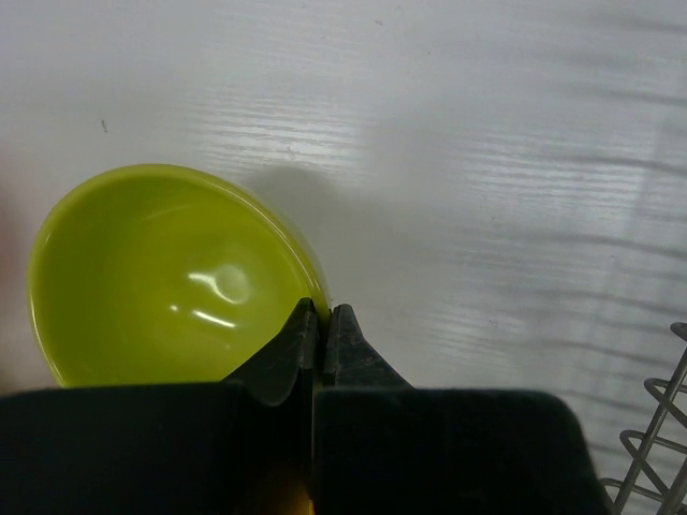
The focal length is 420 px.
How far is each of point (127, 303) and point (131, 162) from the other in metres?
0.09

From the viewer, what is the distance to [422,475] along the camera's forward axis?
0.03 meters

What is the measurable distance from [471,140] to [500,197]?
0.03m

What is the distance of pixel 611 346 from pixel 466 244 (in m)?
0.10

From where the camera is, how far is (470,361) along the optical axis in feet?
0.76

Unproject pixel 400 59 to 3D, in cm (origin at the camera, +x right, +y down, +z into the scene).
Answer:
(2.5, -9.6, 19.6)

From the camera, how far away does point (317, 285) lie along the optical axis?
0.14 m

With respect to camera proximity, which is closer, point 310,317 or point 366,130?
point 310,317

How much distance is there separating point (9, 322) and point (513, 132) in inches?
12.12

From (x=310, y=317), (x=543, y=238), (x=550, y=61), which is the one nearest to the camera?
(x=310, y=317)

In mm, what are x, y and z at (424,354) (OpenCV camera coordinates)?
(43, 50, 232)

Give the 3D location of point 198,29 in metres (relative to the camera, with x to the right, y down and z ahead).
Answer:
(-0.072, -0.113, 0.201)

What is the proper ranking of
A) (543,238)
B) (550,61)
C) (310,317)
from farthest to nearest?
(543,238)
(550,61)
(310,317)

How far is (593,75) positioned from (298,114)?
137mm

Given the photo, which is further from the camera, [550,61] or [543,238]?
[543,238]

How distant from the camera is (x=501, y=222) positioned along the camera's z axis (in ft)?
0.69

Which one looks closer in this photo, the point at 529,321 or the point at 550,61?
the point at 550,61

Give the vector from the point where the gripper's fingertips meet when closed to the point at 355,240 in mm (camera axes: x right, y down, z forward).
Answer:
(11, -28, 70)

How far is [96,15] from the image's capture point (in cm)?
20.4

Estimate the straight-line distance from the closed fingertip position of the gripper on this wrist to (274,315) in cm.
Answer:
3.6

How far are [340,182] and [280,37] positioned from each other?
0.243 feet

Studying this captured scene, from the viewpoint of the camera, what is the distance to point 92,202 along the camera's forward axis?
0.14 m

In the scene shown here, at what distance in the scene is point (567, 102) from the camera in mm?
193

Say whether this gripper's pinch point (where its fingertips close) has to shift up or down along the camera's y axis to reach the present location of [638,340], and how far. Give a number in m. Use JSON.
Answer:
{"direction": "down", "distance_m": 0.024}

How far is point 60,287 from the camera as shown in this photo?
0.15m

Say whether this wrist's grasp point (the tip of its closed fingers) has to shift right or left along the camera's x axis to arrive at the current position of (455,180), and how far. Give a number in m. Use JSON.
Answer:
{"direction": "right", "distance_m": 0.060}

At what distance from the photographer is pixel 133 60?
0.21 metres
